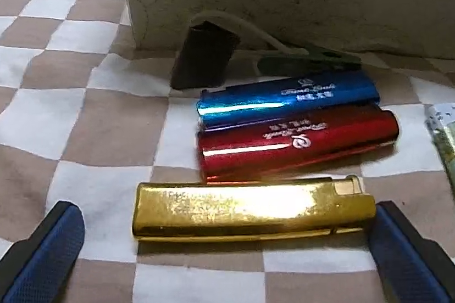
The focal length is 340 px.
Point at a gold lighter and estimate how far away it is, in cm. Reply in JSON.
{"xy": [253, 211], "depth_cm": 9.9}
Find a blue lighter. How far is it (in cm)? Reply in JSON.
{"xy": [289, 98], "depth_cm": 13.6}
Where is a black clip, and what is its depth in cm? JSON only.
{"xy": [204, 62], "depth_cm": 14.6}
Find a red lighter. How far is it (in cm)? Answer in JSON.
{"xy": [297, 142], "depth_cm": 11.9}
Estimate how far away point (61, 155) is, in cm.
12.1
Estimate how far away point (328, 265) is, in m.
0.09
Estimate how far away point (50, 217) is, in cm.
9.1
